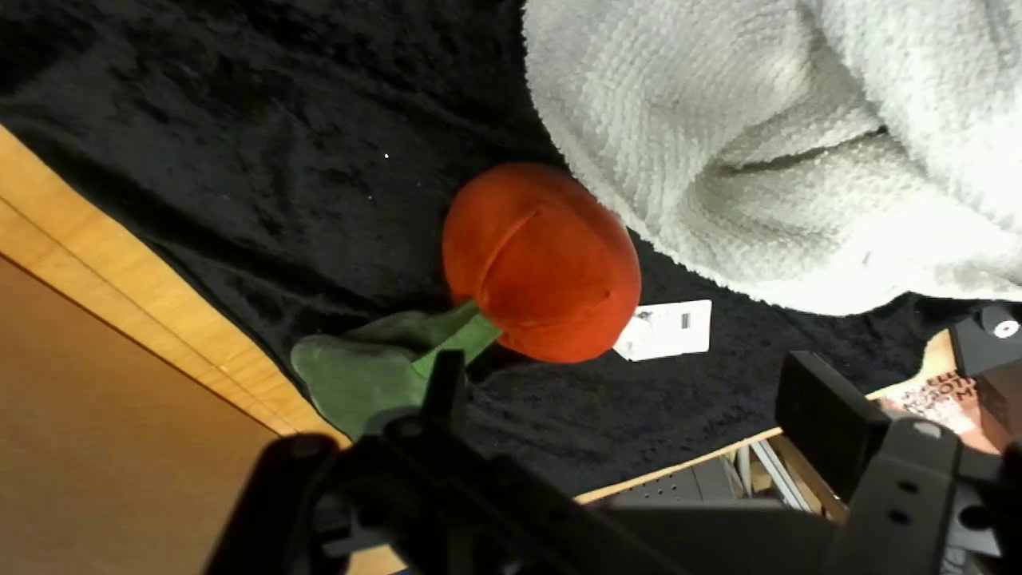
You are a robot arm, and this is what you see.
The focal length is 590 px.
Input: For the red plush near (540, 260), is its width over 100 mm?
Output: no
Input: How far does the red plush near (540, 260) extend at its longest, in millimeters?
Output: 83 mm
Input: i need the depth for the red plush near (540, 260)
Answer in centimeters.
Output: 20.6 cm
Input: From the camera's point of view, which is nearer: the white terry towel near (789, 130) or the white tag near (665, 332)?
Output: the white terry towel
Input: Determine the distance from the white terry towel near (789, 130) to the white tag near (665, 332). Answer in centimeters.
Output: 12.9 cm
